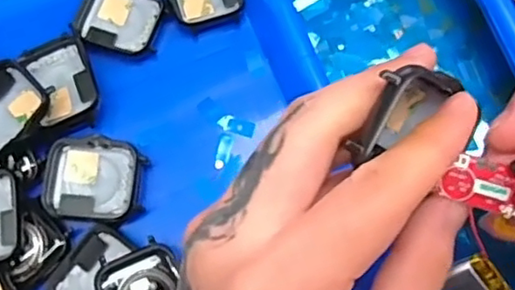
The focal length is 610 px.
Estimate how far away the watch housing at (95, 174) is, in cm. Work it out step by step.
Edge pixels: (45, 165), (148, 165)
True span: about 4.9 cm
Apparent span = 148 - 45 = 103 px
Distance = focal length * true span / apparent span = 610 * 4.9 / 103 = 29.0 cm
